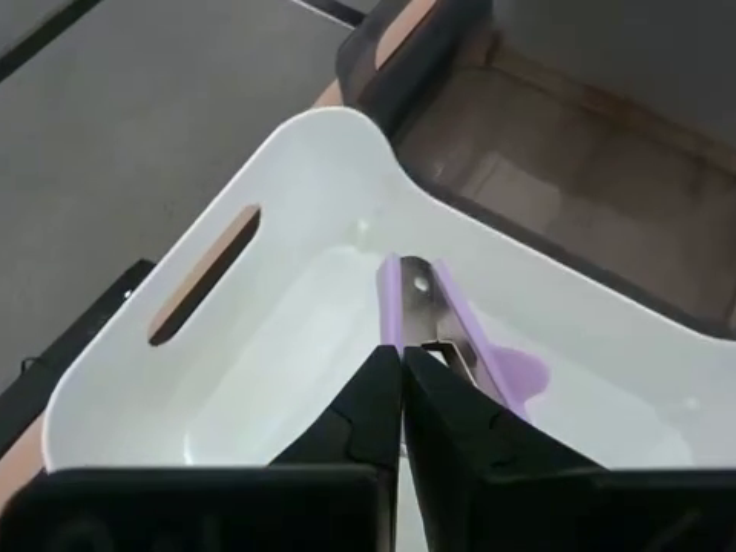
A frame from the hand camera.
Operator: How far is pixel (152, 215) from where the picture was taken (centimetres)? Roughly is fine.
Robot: 119 cm
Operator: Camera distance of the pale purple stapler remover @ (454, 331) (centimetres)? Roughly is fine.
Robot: 13 cm
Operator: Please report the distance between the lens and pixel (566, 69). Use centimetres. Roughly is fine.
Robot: 27 cm
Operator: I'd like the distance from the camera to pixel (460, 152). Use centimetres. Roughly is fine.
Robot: 26 cm
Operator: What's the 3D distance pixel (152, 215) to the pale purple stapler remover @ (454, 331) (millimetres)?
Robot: 1194 mm
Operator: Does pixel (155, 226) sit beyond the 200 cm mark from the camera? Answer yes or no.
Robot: no
